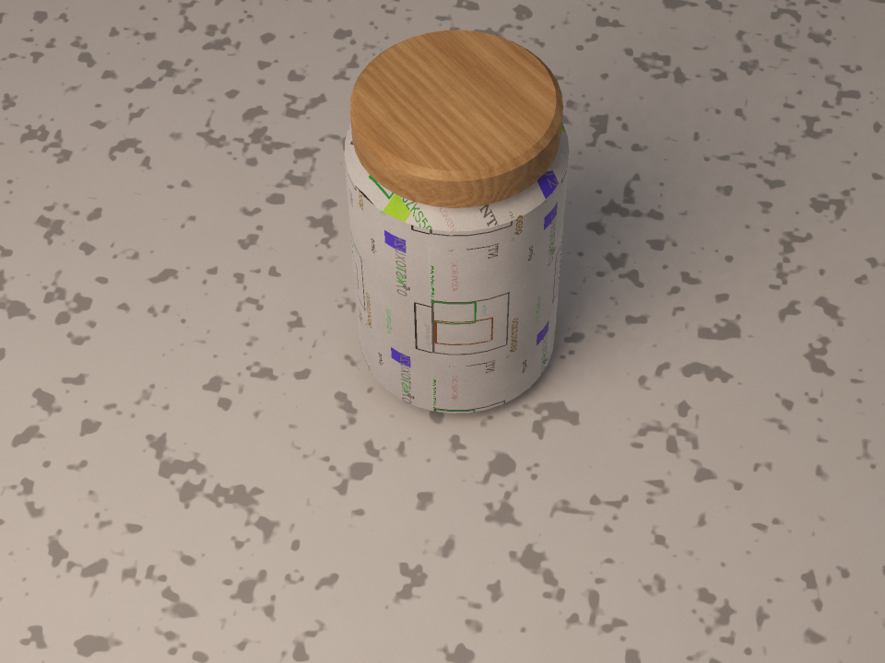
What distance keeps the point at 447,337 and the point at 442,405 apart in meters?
0.037

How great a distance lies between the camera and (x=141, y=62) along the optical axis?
64.1 centimetres

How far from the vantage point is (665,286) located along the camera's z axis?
1.867ft

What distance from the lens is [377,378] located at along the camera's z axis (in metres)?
0.537

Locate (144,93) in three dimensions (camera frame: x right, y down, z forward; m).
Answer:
(-0.116, -0.093, 0.630)

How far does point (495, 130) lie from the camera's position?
45.4cm

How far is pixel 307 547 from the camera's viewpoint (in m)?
0.507

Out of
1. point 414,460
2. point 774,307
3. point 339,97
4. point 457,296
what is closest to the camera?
point 457,296

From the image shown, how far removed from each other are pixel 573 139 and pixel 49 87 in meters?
0.206

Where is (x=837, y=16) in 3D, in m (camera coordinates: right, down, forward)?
(0.160, -0.128, 0.654)

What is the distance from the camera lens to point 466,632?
1.602ft

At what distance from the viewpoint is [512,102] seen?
1.510ft

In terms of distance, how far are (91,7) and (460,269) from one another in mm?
267

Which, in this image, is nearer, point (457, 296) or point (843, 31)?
point (457, 296)

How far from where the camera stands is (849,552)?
0.504 metres

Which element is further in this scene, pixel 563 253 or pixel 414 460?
pixel 563 253

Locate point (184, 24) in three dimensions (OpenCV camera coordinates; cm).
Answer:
(-10.4, -12.5, 65.4)

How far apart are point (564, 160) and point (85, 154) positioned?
220mm

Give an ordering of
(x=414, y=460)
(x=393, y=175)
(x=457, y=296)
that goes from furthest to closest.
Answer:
(x=414, y=460) → (x=457, y=296) → (x=393, y=175)

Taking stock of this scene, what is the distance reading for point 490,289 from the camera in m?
0.481

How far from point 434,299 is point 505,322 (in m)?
0.026

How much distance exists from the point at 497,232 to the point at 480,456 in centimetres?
9.5

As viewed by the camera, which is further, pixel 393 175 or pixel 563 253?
pixel 563 253
